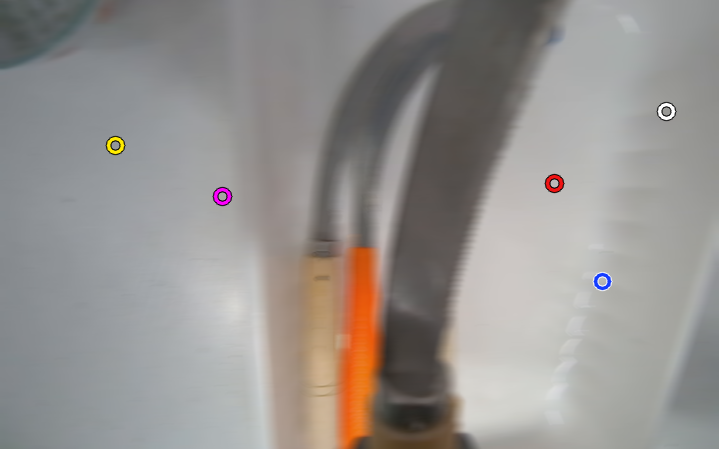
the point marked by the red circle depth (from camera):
0.221 meters.
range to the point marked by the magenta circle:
0.205 meters.
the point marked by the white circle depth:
0.192 meters.
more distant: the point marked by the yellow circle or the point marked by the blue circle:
The point marked by the blue circle.
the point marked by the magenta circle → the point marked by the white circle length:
0.274 meters.
